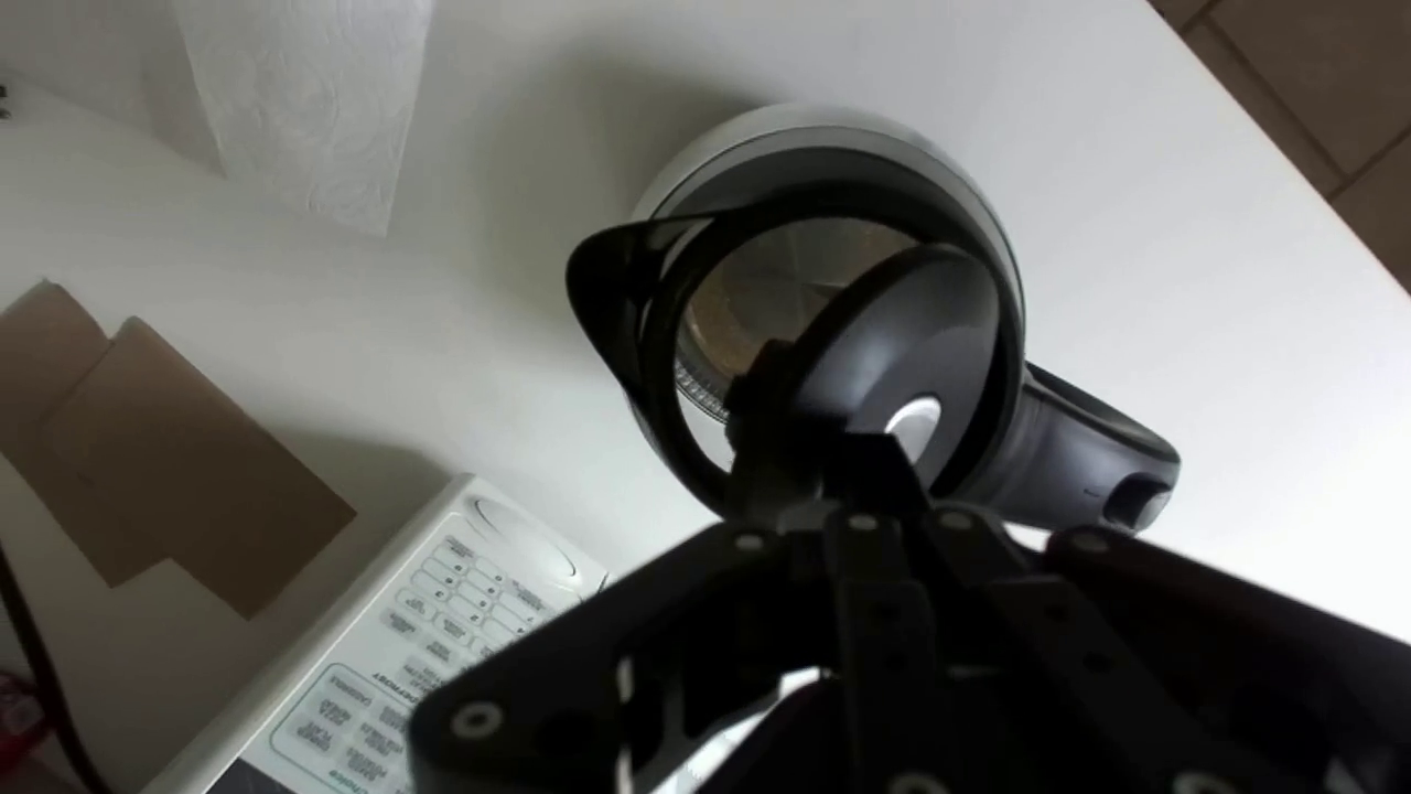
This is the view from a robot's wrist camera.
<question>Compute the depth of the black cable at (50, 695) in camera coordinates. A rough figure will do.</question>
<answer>52 cm.</answer>
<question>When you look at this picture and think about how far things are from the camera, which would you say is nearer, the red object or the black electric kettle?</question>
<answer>The black electric kettle.</answer>
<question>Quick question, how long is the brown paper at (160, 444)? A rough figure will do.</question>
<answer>16 cm.</answer>
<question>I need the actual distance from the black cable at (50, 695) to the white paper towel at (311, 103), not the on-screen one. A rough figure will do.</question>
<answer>42 cm.</answer>
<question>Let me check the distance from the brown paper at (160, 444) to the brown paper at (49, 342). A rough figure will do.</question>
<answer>8 cm.</answer>
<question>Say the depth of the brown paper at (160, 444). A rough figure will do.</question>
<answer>47 cm.</answer>
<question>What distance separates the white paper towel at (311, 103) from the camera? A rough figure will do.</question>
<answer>41 cm.</answer>
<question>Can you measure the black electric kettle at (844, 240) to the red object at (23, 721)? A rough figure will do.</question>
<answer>60 cm.</answer>
